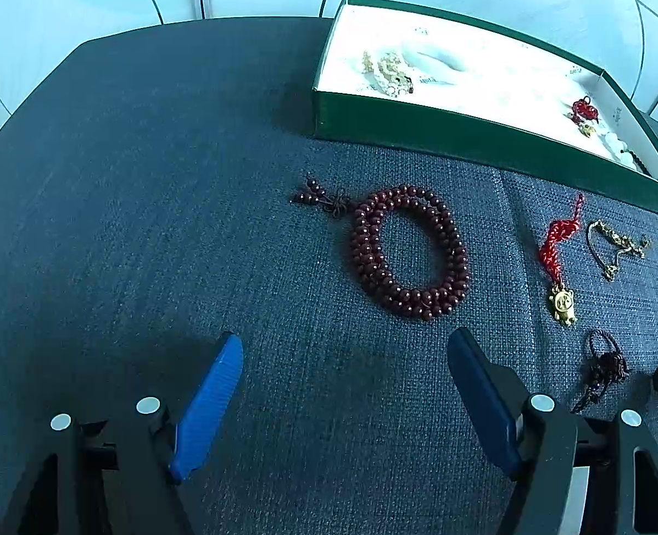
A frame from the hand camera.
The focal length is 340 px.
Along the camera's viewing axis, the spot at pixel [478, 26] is 10.4 in out.
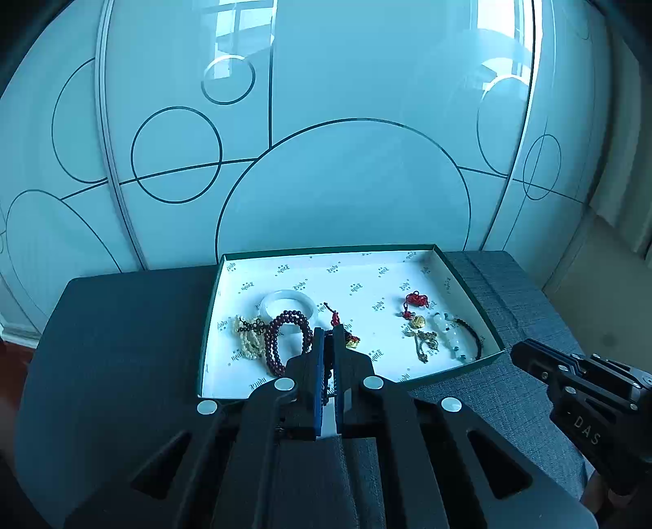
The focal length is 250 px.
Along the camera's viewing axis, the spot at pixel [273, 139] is 11.7 in out.
